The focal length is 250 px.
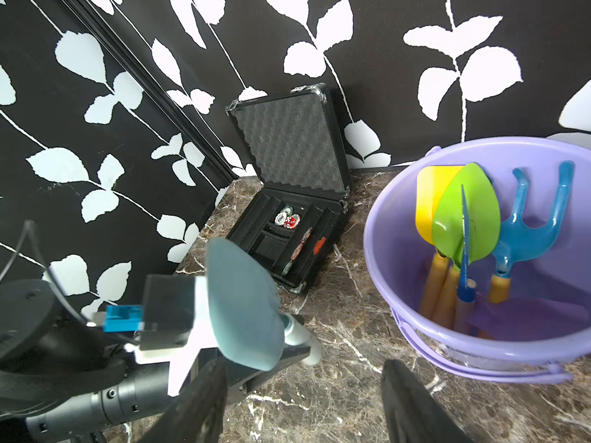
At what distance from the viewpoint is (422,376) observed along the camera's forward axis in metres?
0.320

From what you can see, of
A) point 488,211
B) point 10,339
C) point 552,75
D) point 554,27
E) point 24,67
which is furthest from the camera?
point 24,67

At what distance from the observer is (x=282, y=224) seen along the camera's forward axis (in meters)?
0.614

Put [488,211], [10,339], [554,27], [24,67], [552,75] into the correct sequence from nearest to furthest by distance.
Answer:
[10,339]
[488,211]
[554,27]
[552,75]
[24,67]

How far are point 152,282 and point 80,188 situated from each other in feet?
2.184

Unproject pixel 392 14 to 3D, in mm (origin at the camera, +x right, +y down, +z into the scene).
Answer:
(144, -286, 372)

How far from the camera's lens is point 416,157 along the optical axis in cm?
54.4

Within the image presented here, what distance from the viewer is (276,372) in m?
0.221

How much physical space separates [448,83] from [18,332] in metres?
0.559

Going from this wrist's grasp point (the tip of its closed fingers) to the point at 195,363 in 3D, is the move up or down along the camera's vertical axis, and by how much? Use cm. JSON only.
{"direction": "down", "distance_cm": 4.4}

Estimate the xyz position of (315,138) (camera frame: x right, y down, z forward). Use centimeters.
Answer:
(4.0, -15.0, 48.6)

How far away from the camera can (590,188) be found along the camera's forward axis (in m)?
0.210

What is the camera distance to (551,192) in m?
0.239

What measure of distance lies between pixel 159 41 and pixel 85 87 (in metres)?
0.212

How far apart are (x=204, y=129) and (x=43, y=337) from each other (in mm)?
749

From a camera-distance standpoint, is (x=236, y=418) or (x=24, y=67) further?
(x=24, y=67)

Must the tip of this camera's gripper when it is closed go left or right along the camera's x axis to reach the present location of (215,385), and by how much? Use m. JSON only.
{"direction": "left", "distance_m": 0.030}

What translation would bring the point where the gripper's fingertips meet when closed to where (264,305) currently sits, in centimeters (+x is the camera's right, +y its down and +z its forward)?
(-2.2, -0.2, 6.6)

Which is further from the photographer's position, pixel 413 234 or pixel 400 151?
pixel 400 151

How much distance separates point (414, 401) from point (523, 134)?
52.9 cm

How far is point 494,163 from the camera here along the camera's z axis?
265 millimetres

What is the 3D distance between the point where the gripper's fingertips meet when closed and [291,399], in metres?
0.360

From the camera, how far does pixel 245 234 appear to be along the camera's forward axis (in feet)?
2.135

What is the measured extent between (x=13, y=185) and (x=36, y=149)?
85 millimetres

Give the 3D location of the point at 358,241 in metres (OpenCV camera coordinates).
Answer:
(0.127, 0.038, 0.492)

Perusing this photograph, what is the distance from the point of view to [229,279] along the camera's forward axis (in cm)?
15.0
